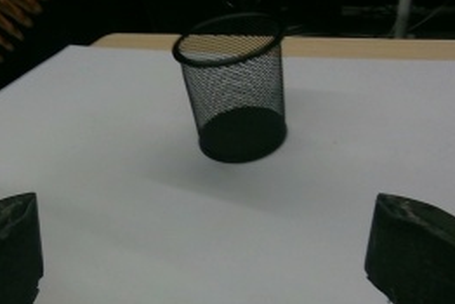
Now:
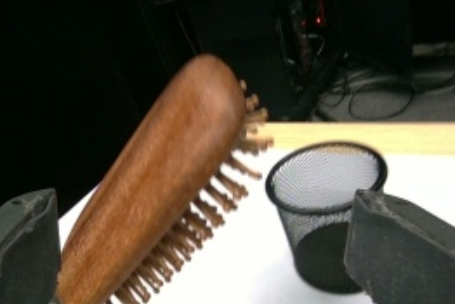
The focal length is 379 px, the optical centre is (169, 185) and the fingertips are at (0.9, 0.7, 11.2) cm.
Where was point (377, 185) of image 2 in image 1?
[276, 41]
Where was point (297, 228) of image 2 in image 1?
[199, 87]
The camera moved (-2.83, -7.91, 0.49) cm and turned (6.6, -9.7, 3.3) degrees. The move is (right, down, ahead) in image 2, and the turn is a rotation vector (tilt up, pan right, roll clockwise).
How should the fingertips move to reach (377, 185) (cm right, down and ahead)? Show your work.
Match in image 1: (276, 41)
Lens distortion: small
Corrected for the turn = (276, 41) rotated by (-6.6, 9.7, -3.3) degrees = (336, 74)
Parallax in y = 74 - 185 = -111 px
Pixels from centre = 74 - 185 = -111 px
Depth = (focal length × move down - pixels from centre × move ahead) / parallax = (379 × (-7.91) - (-111) × 0.49) / (-111) = (-2997.89 - (-54.39)) / (-111) = -2943.5 / (-111) = 26.5 cm
Right of the camera = (x - centre x) × depth / focal length = (377 - 169) × 26.5 / 379 = 14.5 cm
Down from the camera = (y - centre y) × depth / focal length = (185 - 185) × 26.5 / 379 = 0.0 cm
From the fingertips = (right, down, depth) - fingertips = (14.5, 0.0, 26.5) - (0.9, 0.7, 11.2) = (13.6, -0.7, 15.3) cm
Is that point where the fingertips would close? no
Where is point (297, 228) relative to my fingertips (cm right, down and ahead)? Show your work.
Match in image 1: (199, 87)
Lens distortion: small
Corrected for the turn = (199, 87) rotated by (-6.6, 9.7, -3.3) degrees = (259, 127)
Parallax in y = 127 - 228 = -101 px
Pixels from centre = 127 - 185 = -58 px
Depth = (focal length × move down - pixels from centre × move ahead) / parallax = (379 × (-7.91) - (-58) × 0.49) / (-101) = (-2997.89 - (-28.42)) / (-101) = -2969.47 / (-101) = 29.4 cm
Right of the camera = (x - centre x) × depth / focal length = (297 - 169) × 29.4 / 379 = 9.9 cm
Down from the camera = (y - centre y) × depth / focal length = (228 - 185) × 29.4 / 379 = 3.3 cm
From the fingertips = (right, down, depth) - fingertips = (9.9, 3.3, 29.4) - (0.9, 0.7, 11.2) = (9.0, 2.6, 18.2) cm
Is that point where the fingertips would close? no
